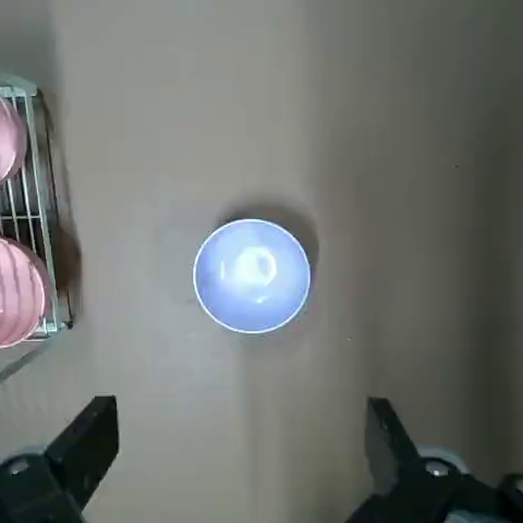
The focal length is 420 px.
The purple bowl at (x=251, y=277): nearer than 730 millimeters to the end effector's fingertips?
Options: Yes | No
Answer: Yes
